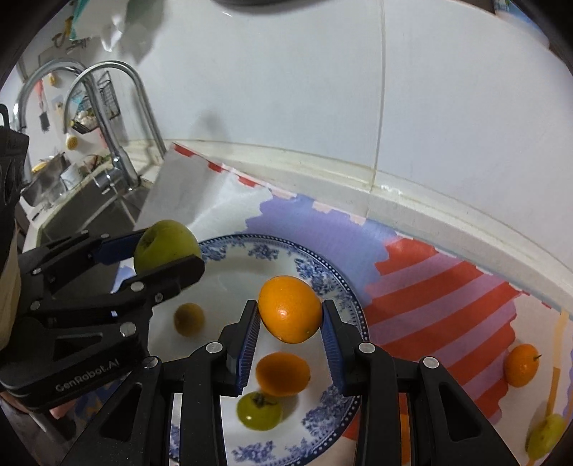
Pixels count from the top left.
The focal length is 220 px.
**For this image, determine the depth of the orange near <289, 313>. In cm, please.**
Approximately 10.3 cm.

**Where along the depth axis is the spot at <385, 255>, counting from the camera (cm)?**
Maybe 20.1 cm.

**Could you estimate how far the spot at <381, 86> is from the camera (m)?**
Looks like 0.135 m.

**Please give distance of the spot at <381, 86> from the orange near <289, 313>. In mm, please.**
Around 183 mm.

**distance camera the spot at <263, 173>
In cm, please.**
About 27.0 cm from the camera.

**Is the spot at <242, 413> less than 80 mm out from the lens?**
no

